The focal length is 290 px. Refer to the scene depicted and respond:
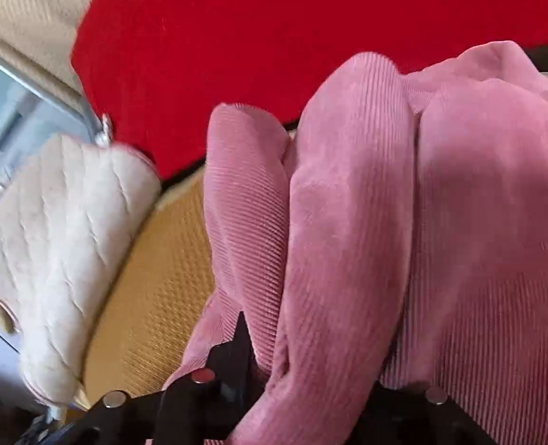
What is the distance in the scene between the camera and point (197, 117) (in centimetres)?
46.3

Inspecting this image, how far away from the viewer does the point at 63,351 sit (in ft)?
1.405

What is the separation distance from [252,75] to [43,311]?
0.598m

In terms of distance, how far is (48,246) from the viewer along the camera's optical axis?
620 millimetres

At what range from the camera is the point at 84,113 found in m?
1.136

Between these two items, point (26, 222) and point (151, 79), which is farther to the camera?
point (26, 222)

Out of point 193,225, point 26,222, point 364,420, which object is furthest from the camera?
point 26,222

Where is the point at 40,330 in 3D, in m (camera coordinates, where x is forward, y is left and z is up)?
(0.430, 0.484, -0.214)

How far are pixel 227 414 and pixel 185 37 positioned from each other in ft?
1.649

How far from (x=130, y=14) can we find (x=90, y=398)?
763 millimetres

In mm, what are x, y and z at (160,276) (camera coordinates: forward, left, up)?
(377, 156, -74)

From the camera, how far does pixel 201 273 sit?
0.998ft

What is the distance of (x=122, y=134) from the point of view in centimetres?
66.5

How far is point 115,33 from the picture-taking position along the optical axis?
495mm

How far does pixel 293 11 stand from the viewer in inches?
11.15

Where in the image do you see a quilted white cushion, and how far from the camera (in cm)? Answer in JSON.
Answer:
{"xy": [62, 250], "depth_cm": 50.5}

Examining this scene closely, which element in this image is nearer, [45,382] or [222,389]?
[222,389]

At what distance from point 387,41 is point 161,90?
0.416m
